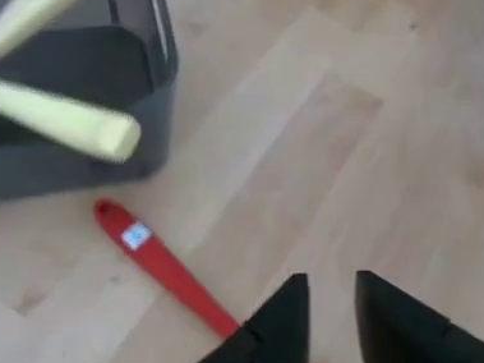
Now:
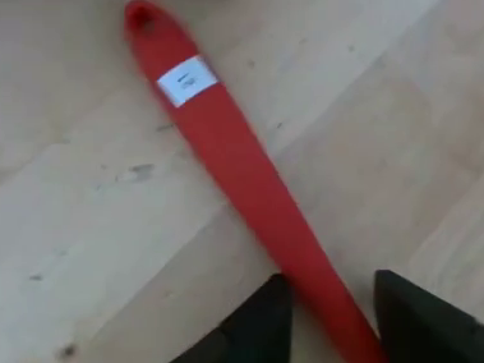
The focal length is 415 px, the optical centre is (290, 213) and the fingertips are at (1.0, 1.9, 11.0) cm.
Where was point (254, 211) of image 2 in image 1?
[179, 288]
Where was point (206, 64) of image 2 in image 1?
[142, 224]
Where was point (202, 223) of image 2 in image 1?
[151, 299]
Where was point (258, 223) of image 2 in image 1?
[179, 294]
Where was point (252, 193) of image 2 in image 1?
[174, 281]
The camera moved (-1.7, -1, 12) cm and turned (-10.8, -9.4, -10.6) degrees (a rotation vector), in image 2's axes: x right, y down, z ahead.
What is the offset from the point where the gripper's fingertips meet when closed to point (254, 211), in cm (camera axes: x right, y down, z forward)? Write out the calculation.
Same point in image 1: (179, 288)
Lens distortion: small
With the camera's turn undone = (179, 288) rotated by (10.8, 9.4, 10.6) degrees = (246, 194)
Disparity in y = 194 − 211 = -17 px
Pixels from centre = 194 − 213 = -19 px
Depth = (focal length × move down − pixels from centre × move ahead) / disparity = (415 × (-1) − (-19) × 12) / (-17) = (-415 − (-228)) / (-17) = -187 / (-17) = 11.0 cm
Right of the camera = (x − centre x) × depth / focal length = (254 − 290) × 11.0 / 415 = -1.0 cm
Down from the camera = (y − centre y) × depth / focal length = (211 − 213) × 11.0 / 415 = -0.1 cm
From the fingertips = (right, down, depth) − fingertips = (-1.0, -0.1, 11.0) − (1.0, 1.9, 11.0) = (-2.0, -2.0, 0.0) cm
Would the fingertips close on that exact spot? no
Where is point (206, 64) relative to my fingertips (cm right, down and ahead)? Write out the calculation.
Same point in image 1: (142, 224)
Lens distortion: small
With the camera's turn undone = (142, 224) rotated by (10.8, 9.4, 10.6) degrees = (221, 126)
Disparity in y = 126 − 64 = 62 px
Pixels from centre = 126 − 213 = -87 px
Depth = (focal length × move down − pixels from centre × move ahead) / disparity = (415 × (-1) − (-87) × 12) / 62 = (-415 − (-1044)) / 62 = 629 / 62 = 10.1 cm
Right of the camera = (x − centre x) × depth / focal length = (206 − 290) × 10.1 / 415 = -2.0 cm
Down from the camera = (y − centre y) × depth / focal length = (64 − 213) × 10.1 / 415 = -3.6 cm
From the fingertips = (right, down, depth) − fingertips = (-2.0, -3.6, 10.1) − (1.0, 1.9, 11.0) = (-3.0, -5.5, -0.9) cm
Would the fingertips close on that exact spot? no
